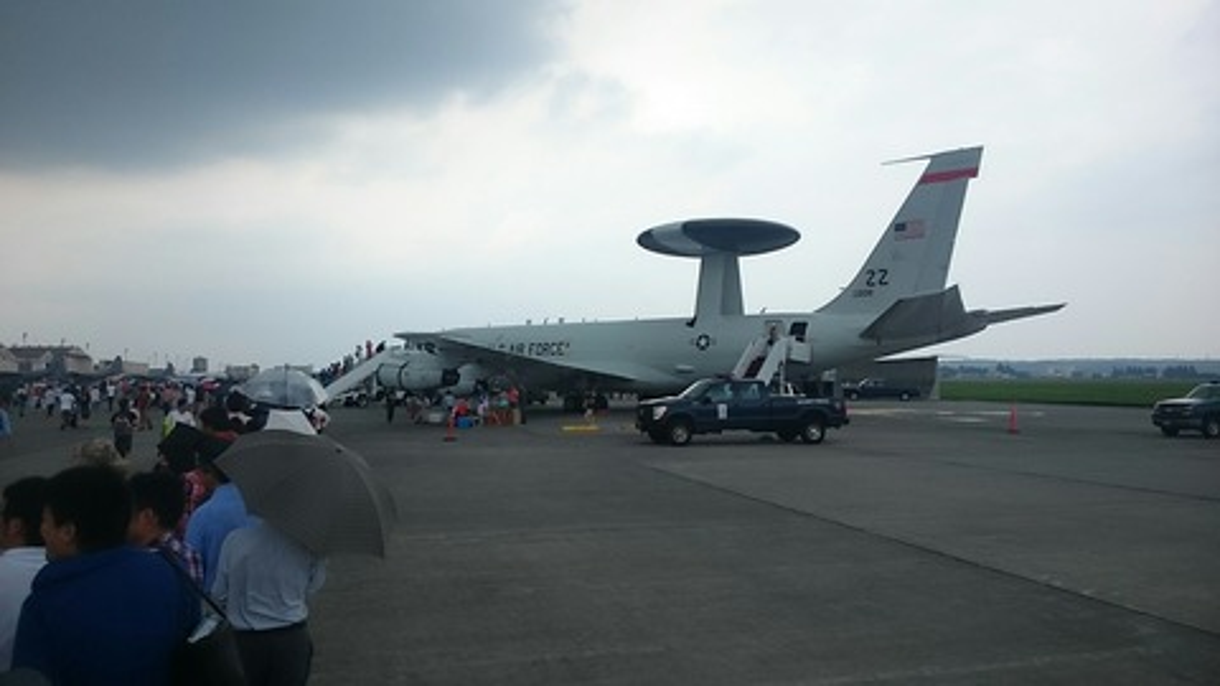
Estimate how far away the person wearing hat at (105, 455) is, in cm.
535.9
